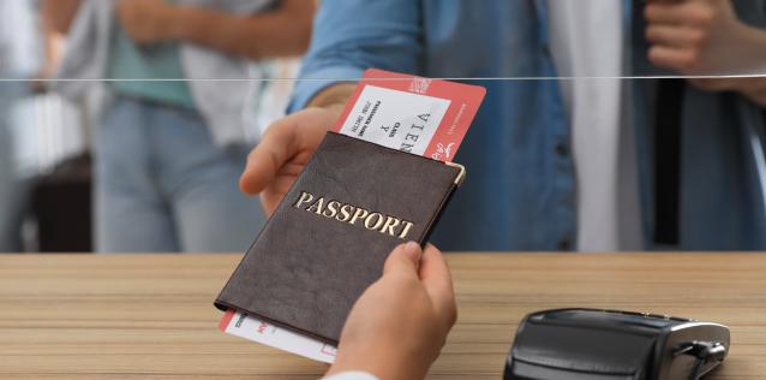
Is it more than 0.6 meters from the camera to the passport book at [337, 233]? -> yes
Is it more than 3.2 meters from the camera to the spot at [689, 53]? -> no
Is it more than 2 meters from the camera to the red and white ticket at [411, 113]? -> no
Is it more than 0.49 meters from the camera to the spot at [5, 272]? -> yes
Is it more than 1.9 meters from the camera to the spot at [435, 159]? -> no
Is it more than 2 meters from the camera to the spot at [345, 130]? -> no
